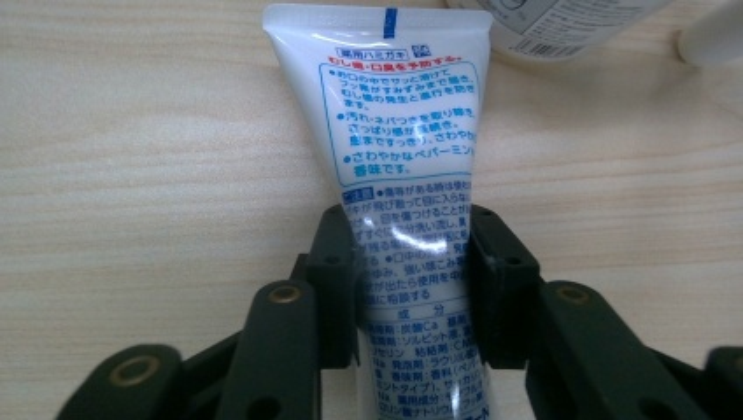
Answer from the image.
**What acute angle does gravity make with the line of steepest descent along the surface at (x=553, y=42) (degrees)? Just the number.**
0

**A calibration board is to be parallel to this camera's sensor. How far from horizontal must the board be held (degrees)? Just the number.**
7

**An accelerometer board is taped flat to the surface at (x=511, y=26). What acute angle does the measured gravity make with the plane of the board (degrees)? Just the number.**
1

